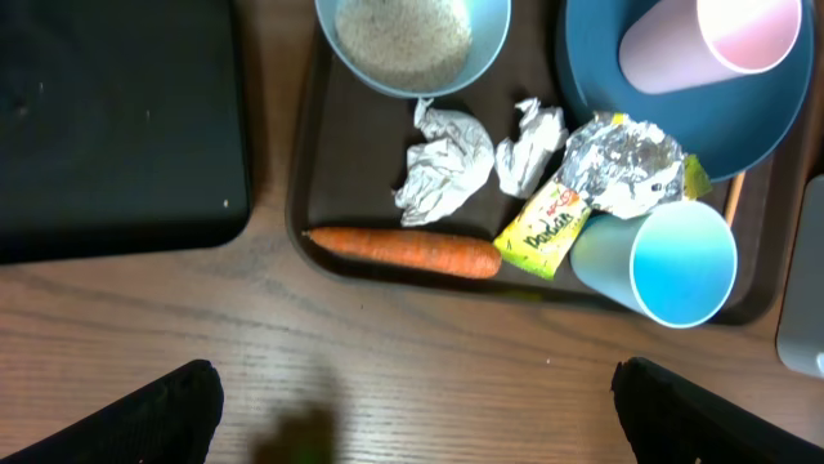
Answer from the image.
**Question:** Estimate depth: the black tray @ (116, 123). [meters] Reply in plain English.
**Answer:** The distance from the camera to the black tray @ (116, 123) is 0.260 m.

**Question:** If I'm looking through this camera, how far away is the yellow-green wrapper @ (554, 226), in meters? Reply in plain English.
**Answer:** Relative to the camera, the yellow-green wrapper @ (554, 226) sits at a depth of 0.294 m.

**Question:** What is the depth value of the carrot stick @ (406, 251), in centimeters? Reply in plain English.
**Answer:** The range from the camera to the carrot stick @ (406, 251) is 27.9 cm.

